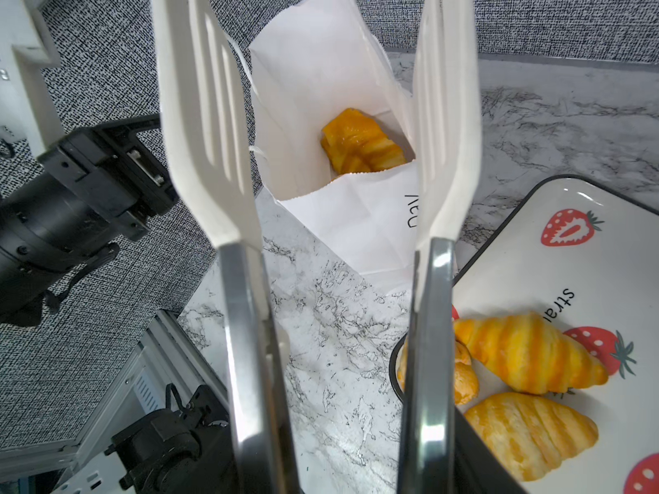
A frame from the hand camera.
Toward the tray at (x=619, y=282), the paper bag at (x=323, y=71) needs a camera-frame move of 13.4 in to the right, 8.8 in down and 0.1 in forward.
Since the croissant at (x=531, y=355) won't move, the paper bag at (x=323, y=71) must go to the right in the image to meet it.
